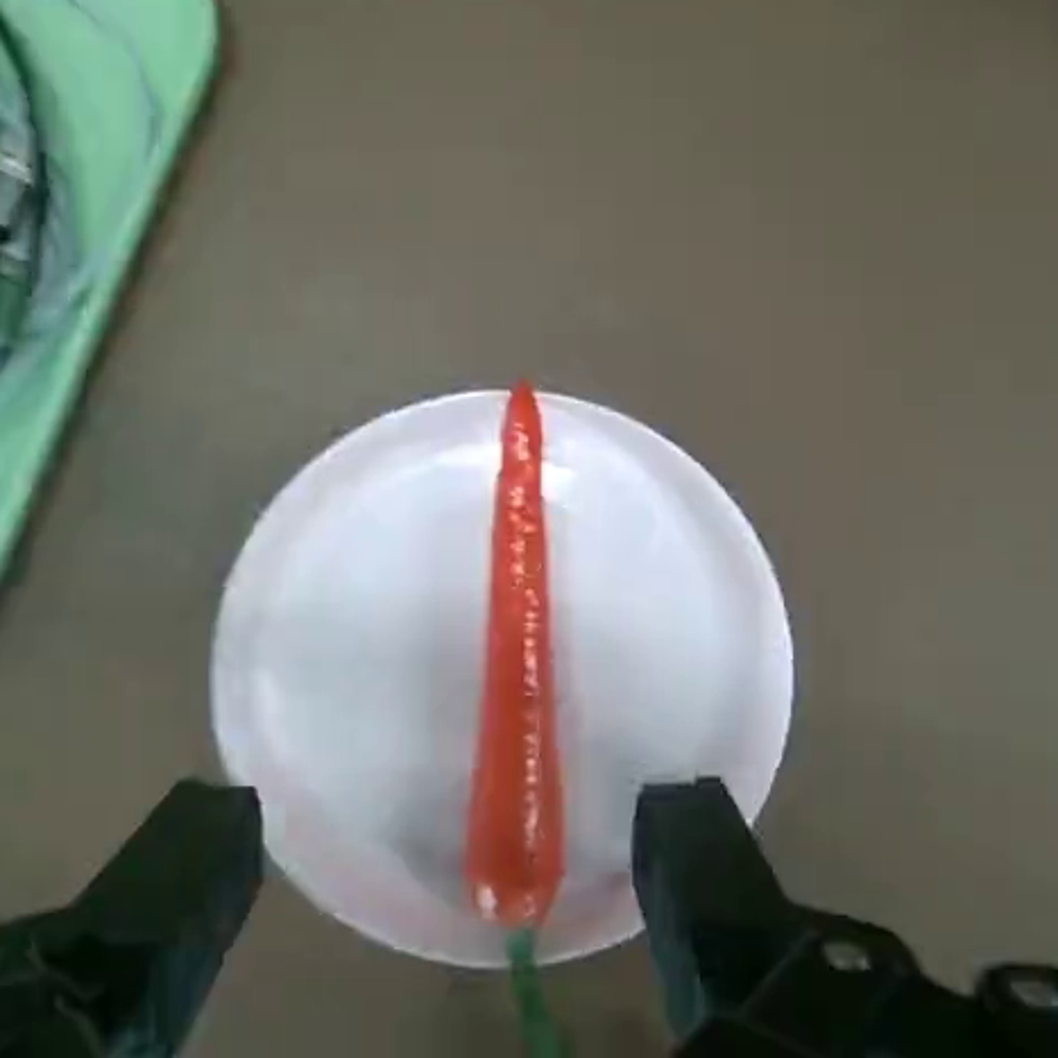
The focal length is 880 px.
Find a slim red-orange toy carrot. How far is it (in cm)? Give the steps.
Pixel: (515, 653)
Edges: (510, 393), (515, 993)
Span in pixels = √((515 - 510)² + (993 - 393)²) = 600 px
Physical span ≈ 20.2 cm
Distance from the camera = focal length · physical span / span in pixels = 880 · 20.2 / 600 = 29.6 cm
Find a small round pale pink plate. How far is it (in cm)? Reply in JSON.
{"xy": [345, 653], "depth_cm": 28.7}
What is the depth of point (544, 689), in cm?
27.4
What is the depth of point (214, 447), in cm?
29.3
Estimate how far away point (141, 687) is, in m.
0.292
